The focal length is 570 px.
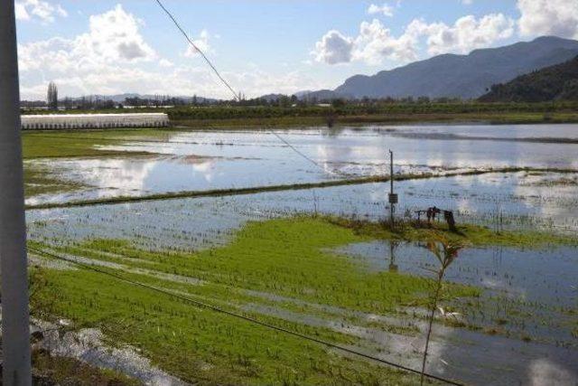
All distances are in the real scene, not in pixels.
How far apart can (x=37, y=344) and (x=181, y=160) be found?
37.6 m

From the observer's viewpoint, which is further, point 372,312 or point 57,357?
point 372,312

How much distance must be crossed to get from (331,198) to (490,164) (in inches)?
836

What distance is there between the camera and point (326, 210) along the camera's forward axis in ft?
87.0

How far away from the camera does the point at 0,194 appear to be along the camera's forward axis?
410 centimetres

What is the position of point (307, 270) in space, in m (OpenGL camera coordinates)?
(0.52, -2.18, -16.08)

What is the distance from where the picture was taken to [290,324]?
1170 cm

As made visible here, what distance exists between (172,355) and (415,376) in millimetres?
4210

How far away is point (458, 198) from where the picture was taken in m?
29.9

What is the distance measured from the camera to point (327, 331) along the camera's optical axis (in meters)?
11.4

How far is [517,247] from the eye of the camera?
1919 centimetres

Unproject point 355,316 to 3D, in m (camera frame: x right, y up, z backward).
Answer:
(1.42, -2.65, -12.28)

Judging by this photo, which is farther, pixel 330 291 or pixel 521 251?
pixel 521 251

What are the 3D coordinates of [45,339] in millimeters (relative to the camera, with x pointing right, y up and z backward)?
(-4567, -2746, -10758)

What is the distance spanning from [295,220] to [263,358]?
45.9 feet

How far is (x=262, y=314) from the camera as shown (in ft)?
40.5

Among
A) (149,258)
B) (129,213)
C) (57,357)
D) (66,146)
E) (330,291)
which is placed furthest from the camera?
(66,146)

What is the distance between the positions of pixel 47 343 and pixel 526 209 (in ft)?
73.1

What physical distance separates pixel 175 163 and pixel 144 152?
333 inches

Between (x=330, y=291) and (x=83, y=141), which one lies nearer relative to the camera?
(x=330, y=291)

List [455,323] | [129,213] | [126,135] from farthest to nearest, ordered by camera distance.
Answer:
1. [126,135]
2. [129,213]
3. [455,323]

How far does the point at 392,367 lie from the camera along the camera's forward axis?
9844 millimetres

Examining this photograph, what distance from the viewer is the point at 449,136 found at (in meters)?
78.0
